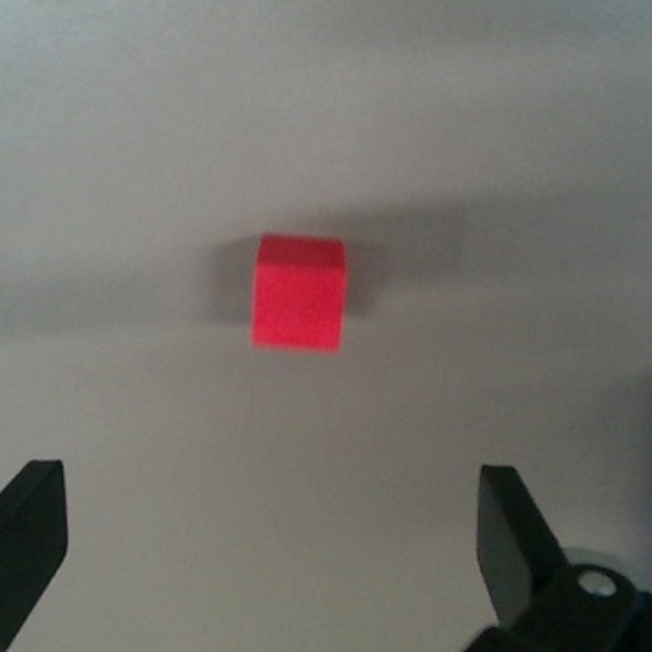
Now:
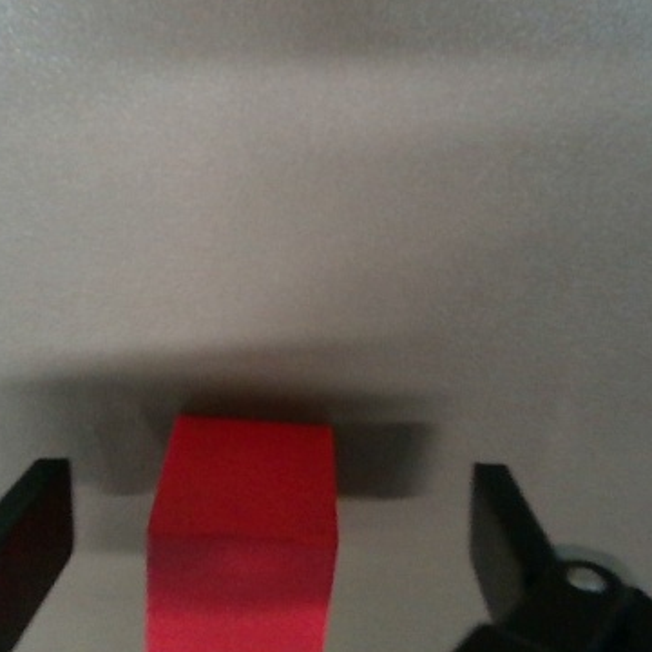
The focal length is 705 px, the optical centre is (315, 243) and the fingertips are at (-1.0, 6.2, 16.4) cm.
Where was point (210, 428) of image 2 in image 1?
[284, 243]
